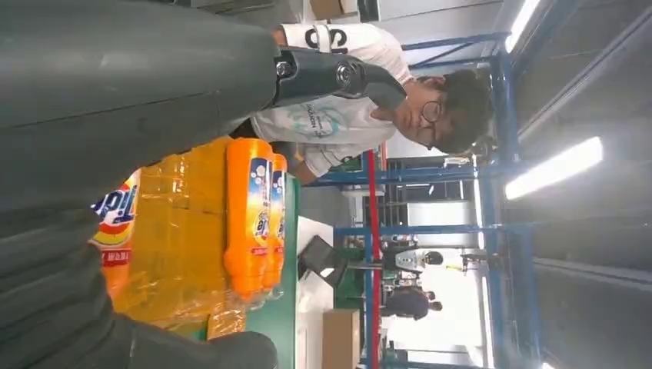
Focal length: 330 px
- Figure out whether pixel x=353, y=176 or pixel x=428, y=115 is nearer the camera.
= pixel x=428, y=115
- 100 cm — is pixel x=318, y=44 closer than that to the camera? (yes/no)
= Yes.
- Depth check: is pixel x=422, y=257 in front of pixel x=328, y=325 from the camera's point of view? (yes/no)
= No.
